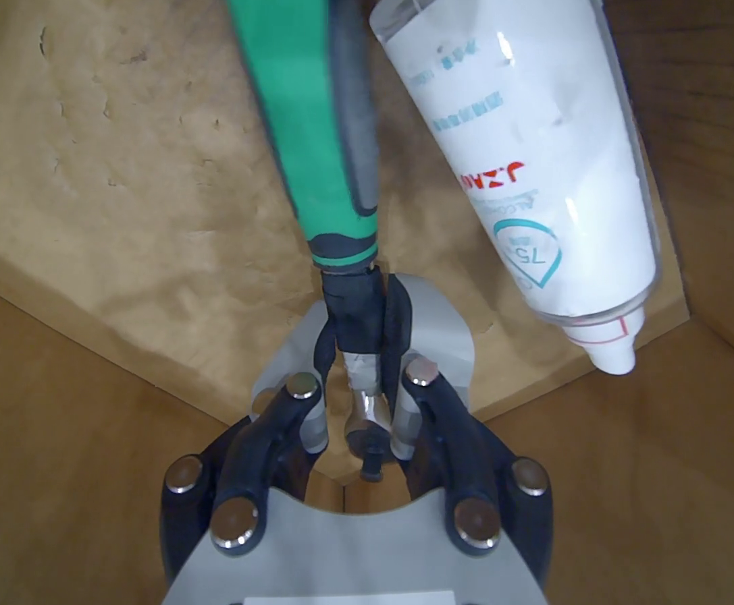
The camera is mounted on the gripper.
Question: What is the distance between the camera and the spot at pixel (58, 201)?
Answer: 4.1 in

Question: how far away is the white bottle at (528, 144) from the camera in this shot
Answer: 2.5 in

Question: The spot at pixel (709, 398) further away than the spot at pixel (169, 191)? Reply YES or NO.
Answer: YES

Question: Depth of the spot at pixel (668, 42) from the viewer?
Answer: 2.5 in

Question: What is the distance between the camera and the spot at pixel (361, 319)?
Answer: 4.1 in

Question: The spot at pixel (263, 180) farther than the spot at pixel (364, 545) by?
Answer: 1.8 in

